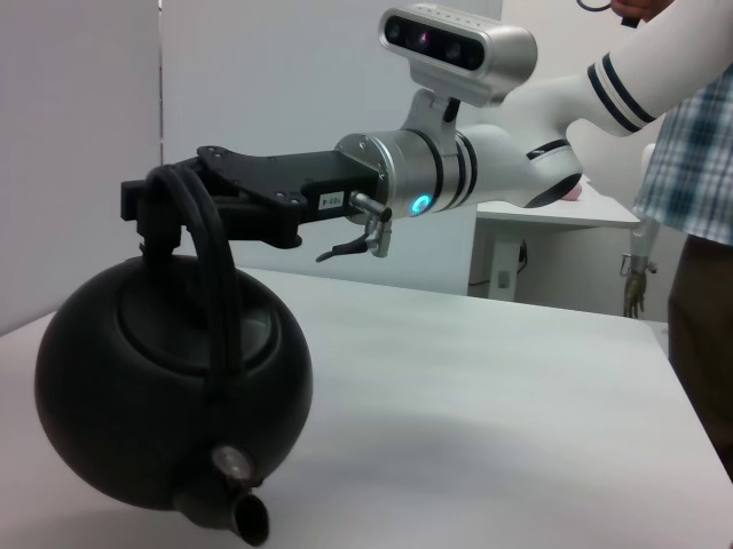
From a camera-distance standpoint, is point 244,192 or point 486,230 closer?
point 244,192

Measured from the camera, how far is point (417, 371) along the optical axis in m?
0.608

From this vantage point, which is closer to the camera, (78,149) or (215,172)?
(215,172)

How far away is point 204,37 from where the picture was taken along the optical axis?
812 millimetres

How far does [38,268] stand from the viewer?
2.190 feet

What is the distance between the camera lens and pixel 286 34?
792 mm

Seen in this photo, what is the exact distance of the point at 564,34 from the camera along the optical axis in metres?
2.400

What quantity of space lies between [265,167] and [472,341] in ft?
1.264

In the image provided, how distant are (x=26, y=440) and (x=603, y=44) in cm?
236.1

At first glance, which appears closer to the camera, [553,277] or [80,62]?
[80,62]

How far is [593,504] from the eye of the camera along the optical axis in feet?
1.417

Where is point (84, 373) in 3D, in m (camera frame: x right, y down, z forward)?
(-0.115, 0.040, 0.294)

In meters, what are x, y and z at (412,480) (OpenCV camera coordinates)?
(0.034, 0.129, 0.443)

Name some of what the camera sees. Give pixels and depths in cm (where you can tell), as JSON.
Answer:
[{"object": "white desk", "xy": [549, 229], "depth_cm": 169.2}, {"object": "plaid shirt", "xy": [687, 229]}]

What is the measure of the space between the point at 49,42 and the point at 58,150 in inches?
3.86

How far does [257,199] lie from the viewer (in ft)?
1.099

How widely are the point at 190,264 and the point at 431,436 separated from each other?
0.795 feet

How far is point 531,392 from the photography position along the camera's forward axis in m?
0.581
